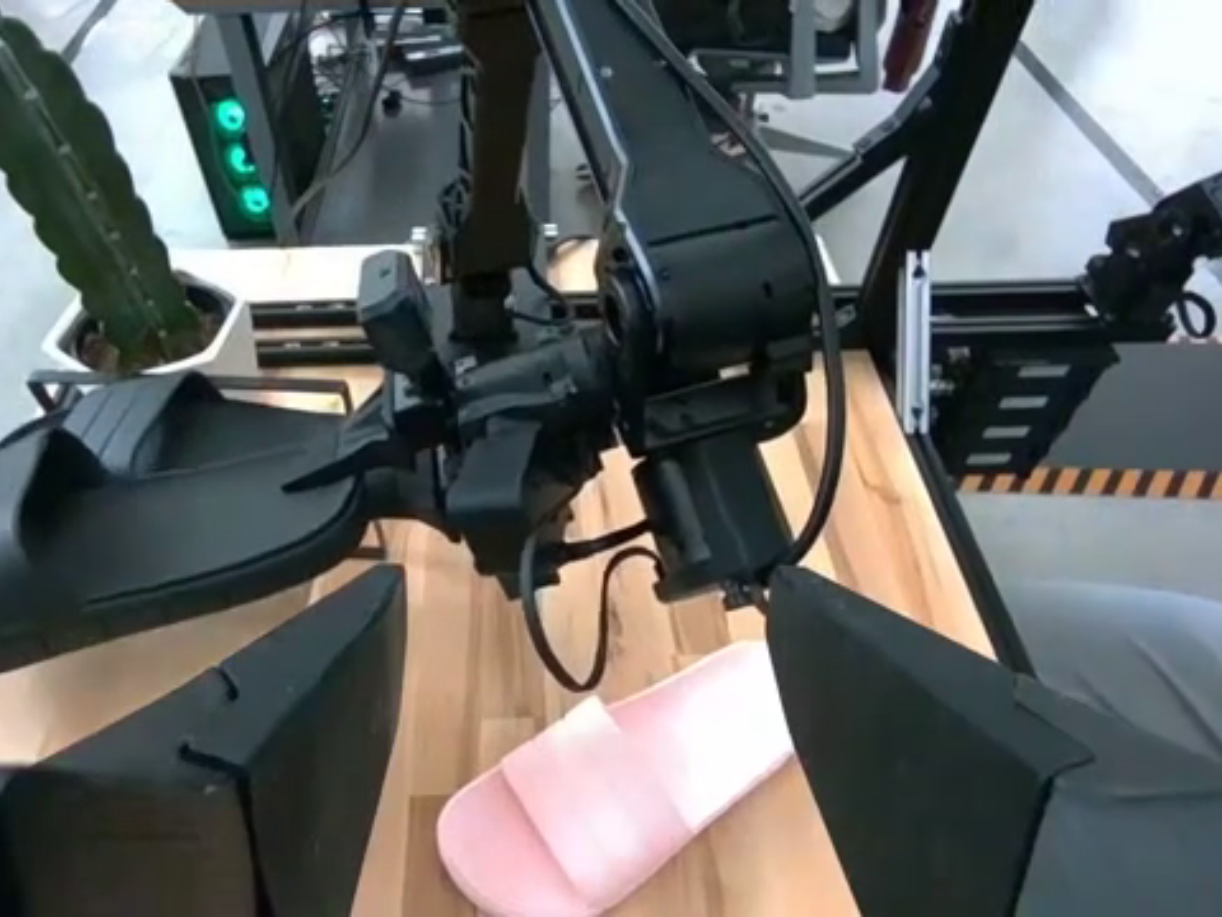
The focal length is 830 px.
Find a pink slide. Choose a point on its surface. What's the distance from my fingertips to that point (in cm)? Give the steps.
Where the fingertips would meet: pixel (606, 610), depth ≈ 11.0 cm
Pink slide: pixel (571, 818), depth ≈ 48.1 cm
Forward = object depth − fingertip depth = 48.1 − 11.0 = 37.1 cm
Right of the fingertips ≈ 1.4 cm
Down from the fingertips ≈ 18.7 cm
Total distance = √(forward² + right² + down²) = √(37.1² + 1.4² + 18.7²) = 41.6 cm
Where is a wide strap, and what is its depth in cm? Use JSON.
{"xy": [113, 419], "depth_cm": 46.3}
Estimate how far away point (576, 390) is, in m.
0.358
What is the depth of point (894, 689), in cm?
7.7
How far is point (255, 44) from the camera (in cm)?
168.1
